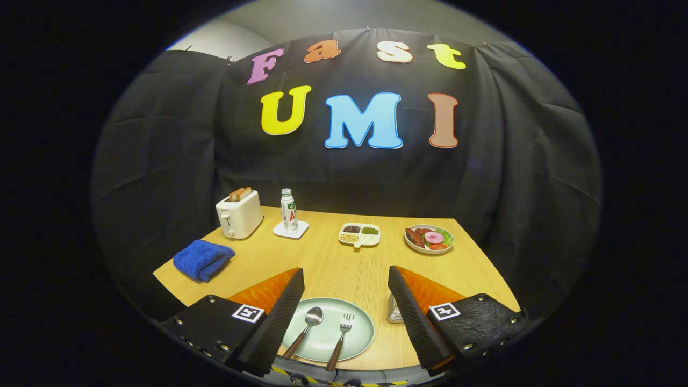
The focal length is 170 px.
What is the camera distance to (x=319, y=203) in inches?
31.21

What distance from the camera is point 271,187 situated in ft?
2.653

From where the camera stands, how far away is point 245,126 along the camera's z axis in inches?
28.24

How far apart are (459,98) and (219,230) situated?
4.005ft

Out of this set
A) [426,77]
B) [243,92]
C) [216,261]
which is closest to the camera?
[216,261]

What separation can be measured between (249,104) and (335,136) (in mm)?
548

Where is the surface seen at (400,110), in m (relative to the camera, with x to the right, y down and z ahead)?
(0.205, -0.392, 0.593)

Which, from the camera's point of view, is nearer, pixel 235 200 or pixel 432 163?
pixel 235 200

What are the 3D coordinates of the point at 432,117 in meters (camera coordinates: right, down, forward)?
(0.343, -0.364, 0.578)

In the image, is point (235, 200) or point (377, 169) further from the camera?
point (377, 169)

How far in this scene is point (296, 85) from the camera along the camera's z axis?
61.3 centimetres

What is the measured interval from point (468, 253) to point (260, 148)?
1.052m

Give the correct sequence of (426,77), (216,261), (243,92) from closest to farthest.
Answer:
(216,261), (426,77), (243,92)

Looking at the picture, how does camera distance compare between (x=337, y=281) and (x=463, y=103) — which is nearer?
(x=337, y=281)

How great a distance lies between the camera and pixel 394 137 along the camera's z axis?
63.7 centimetres

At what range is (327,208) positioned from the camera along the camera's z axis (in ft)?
2.609

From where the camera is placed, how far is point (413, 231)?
58.4cm

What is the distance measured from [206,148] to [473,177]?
4.744 feet

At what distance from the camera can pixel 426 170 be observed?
0.662 m

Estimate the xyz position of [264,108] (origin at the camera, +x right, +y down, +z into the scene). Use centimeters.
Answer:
(-41.5, -49.0, 67.3)

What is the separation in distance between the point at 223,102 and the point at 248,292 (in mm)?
1173

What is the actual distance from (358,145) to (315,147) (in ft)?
0.596

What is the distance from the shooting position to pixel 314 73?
581mm
